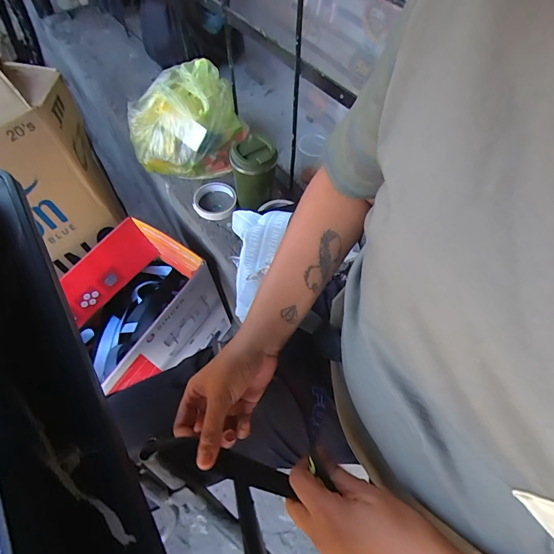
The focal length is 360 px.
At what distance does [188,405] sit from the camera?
0.354m

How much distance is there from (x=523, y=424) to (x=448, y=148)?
13.5cm

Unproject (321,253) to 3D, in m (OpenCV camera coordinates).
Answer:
(0.047, -0.025, 0.374)

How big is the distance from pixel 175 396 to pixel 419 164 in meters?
0.363

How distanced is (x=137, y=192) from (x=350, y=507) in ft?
4.085

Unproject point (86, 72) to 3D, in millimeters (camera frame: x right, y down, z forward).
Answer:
(-515, -552, 967)

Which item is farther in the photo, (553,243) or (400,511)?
(400,511)

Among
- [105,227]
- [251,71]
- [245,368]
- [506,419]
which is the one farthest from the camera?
[251,71]

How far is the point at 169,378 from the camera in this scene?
1.489 ft

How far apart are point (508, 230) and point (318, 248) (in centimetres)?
22.4

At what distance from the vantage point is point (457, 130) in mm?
170

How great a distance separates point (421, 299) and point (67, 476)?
226 mm

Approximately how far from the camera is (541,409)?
0.157 m

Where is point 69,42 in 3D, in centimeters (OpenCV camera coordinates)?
(-61.4, -69.4, 105.9)

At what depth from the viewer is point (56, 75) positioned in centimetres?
65.0

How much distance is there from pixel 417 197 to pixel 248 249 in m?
0.469

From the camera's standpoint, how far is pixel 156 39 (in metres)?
0.896

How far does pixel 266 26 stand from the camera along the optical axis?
89.6 cm

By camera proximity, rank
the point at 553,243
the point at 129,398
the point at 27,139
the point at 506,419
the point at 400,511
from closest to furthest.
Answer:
the point at 553,243 → the point at 506,419 → the point at 400,511 → the point at 129,398 → the point at 27,139

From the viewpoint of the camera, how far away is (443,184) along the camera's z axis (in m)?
0.174

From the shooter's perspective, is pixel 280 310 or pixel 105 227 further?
pixel 105 227

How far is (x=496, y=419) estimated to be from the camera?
18.3cm

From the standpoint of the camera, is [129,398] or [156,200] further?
[156,200]
